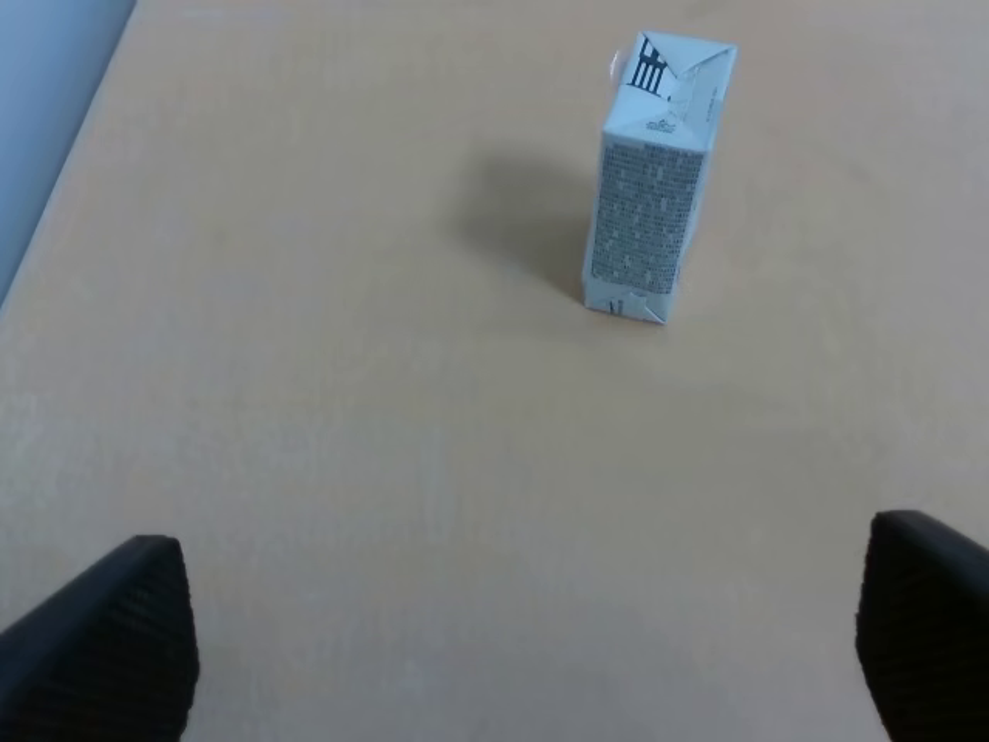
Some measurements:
Prompt: How far must the end effector move forward until its tips are level with the carton seen at 649,186?
Response: About 268 millimeters.

Prompt: right shift needed to reach the carton seen at 649,186? (Y/N)
Response: Y.

